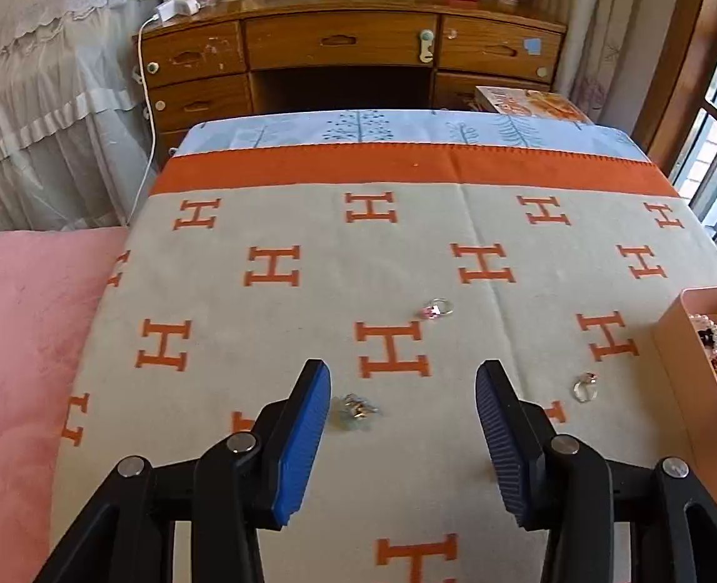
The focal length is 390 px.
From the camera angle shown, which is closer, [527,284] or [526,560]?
[526,560]

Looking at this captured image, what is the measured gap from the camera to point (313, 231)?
0.337 metres

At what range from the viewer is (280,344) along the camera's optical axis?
269 millimetres

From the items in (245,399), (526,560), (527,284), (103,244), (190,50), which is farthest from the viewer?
(190,50)

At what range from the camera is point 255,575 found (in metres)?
0.049

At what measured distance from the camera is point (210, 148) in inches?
17.23

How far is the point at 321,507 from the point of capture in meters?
0.200

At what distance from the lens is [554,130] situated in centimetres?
45.7

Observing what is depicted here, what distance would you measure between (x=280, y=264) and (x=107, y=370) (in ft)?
0.566

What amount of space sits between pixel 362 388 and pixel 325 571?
121 mm

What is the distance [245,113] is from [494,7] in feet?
2.455

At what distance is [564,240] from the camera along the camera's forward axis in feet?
1.054

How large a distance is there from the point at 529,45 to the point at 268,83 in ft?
2.378

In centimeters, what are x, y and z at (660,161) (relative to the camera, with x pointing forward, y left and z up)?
(69.9, -74.7, 32.2)

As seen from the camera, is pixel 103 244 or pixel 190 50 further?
pixel 190 50

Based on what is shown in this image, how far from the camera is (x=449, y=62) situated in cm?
84.1

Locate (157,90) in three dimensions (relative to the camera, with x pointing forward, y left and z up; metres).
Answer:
(0.891, 0.600, 0.565)

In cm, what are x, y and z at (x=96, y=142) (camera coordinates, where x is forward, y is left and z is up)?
(90.3, 80.9, 43.2)

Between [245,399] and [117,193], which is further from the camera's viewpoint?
[117,193]

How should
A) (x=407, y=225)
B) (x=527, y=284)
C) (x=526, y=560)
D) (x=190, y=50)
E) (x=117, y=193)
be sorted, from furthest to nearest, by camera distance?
(x=117, y=193), (x=190, y=50), (x=407, y=225), (x=527, y=284), (x=526, y=560)

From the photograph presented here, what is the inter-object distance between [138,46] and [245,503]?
1.149 m

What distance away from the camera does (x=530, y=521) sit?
2.48 inches

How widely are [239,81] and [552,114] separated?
2.633ft
